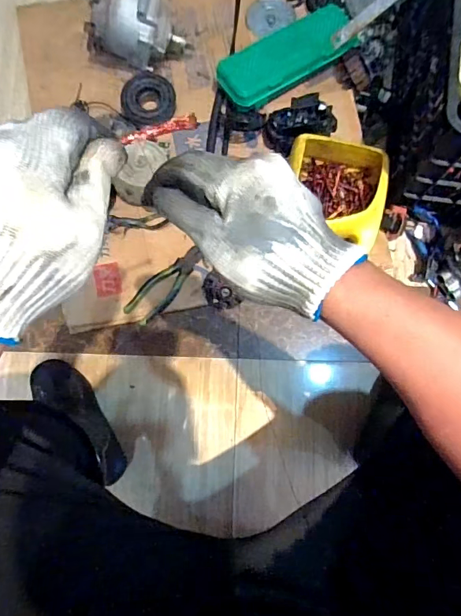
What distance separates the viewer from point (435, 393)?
9.92 inches

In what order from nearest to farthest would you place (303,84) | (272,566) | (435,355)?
(435,355)
(272,566)
(303,84)

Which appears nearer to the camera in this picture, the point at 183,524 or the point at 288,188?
the point at 288,188

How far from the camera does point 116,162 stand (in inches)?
10.30

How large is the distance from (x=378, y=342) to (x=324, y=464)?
582mm

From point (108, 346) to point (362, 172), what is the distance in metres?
0.579

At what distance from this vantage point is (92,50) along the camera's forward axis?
0.928 meters

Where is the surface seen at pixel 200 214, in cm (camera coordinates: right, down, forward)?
(-1.8, -5.6, 26.8)

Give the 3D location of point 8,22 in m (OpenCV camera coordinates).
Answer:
(-0.461, -0.592, 0.967)

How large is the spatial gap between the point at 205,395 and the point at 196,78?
63.8 centimetres

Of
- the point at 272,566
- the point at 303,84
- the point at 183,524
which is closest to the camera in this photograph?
the point at 272,566

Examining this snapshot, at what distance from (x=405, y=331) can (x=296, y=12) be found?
93.6cm

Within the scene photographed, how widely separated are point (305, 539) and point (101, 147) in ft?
1.292

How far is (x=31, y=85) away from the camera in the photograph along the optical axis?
927mm

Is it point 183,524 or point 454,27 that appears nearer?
point 454,27

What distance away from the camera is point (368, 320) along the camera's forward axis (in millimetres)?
254

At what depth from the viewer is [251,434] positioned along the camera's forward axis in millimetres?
769

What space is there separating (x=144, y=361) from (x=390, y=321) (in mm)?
614

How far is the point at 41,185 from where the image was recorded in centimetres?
21.9

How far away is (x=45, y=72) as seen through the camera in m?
0.931

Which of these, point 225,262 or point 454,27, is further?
point 454,27

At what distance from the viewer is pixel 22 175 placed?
214 millimetres

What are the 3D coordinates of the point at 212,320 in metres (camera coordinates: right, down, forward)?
(-0.032, 0.027, 0.808)
